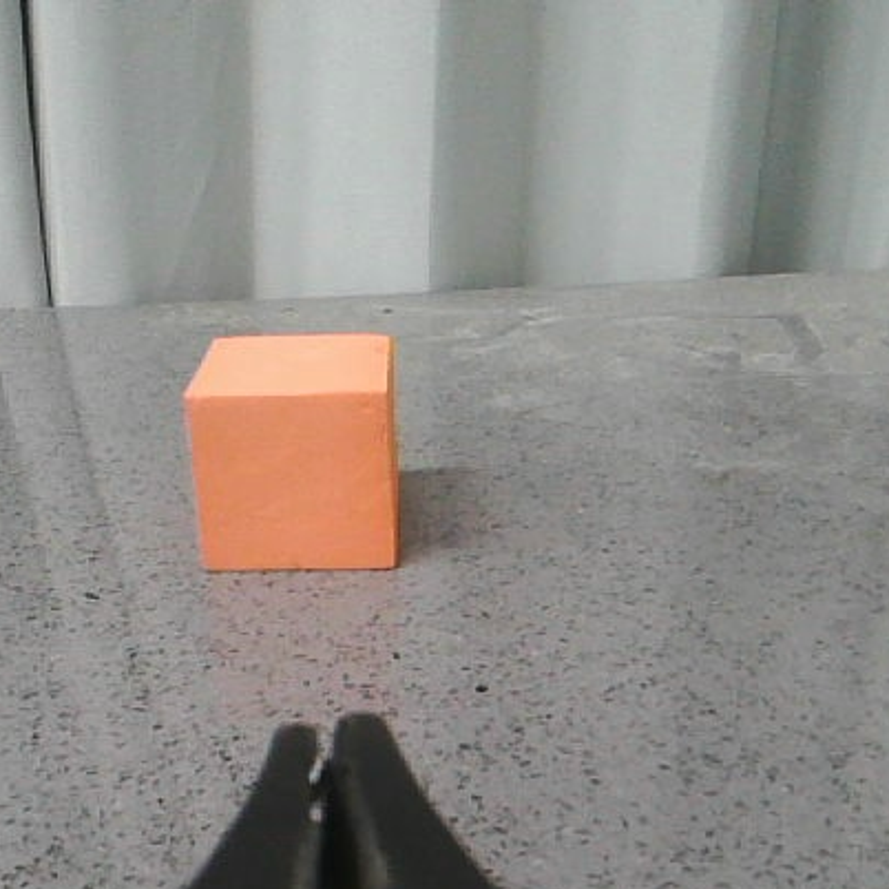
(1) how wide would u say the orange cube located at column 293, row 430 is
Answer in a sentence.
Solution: The width of the orange cube located at column 293, row 430 is 6.0 cm.
